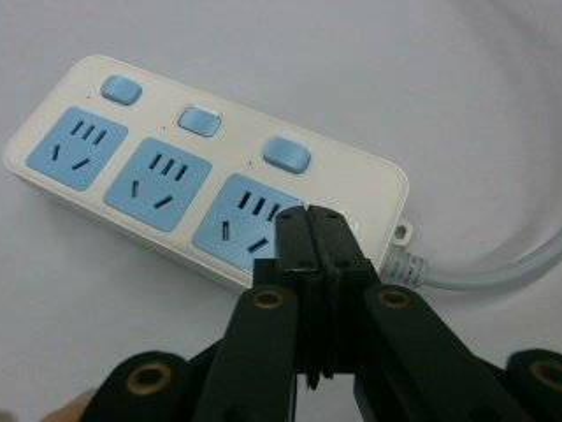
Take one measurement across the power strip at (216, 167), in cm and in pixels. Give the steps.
True size ~ 7.2 cm
Edge pixels: (181, 261), (239, 106)
Size in the image = sqrt((239 - 181)**2 + (261 - 106)**2) = 165 px
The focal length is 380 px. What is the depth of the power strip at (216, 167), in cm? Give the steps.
Depth = focal length * true size / size in the image = 380 * 7.2 / 165 = 16.6 cm
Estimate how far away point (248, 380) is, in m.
0.05
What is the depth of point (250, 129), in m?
0.16
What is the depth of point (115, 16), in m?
0.24
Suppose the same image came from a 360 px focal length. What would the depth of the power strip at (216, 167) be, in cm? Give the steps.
Depth = focal length * true size / size in the image = 360 * 7.2 / 165 = 15.7 cm
